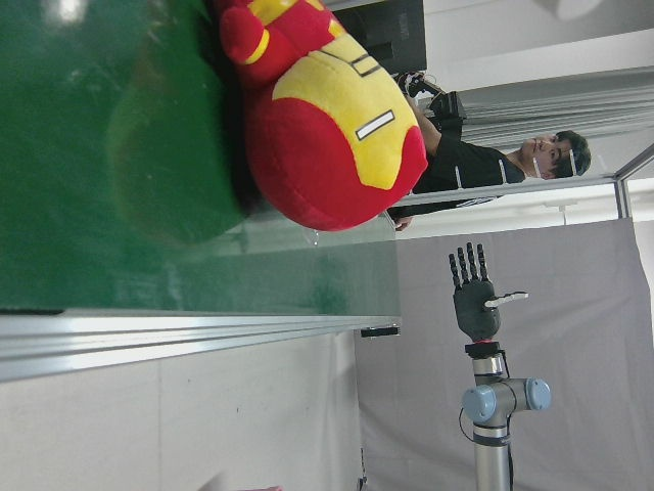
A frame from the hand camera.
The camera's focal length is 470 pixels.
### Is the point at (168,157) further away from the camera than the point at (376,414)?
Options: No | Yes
No

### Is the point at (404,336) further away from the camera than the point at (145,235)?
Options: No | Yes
Yes

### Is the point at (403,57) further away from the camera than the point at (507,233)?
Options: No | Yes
No

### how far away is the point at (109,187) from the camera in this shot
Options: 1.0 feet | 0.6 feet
0.6 feet

